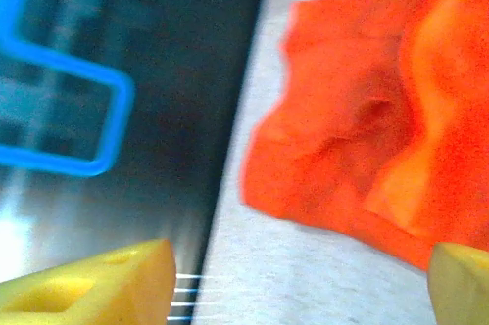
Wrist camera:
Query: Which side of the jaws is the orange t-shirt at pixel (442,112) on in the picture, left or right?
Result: right
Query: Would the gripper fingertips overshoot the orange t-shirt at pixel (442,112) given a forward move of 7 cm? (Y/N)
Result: N
